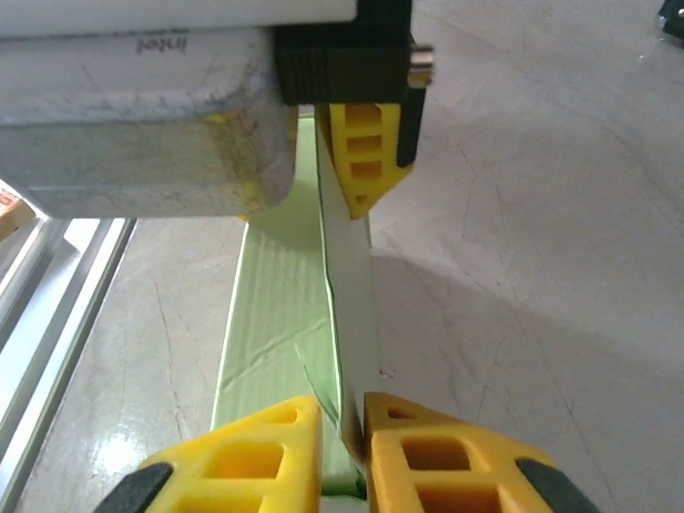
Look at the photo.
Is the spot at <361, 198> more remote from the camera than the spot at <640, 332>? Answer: no
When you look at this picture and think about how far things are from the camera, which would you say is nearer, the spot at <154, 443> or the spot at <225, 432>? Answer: spot at <225, 432>
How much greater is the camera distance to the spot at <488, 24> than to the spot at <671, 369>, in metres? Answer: 0.222
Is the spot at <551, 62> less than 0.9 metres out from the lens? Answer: yes
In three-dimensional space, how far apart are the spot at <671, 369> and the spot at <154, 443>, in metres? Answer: 0.257
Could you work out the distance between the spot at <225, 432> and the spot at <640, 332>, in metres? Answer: 0.237
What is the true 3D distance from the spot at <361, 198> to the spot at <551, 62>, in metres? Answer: 0.336
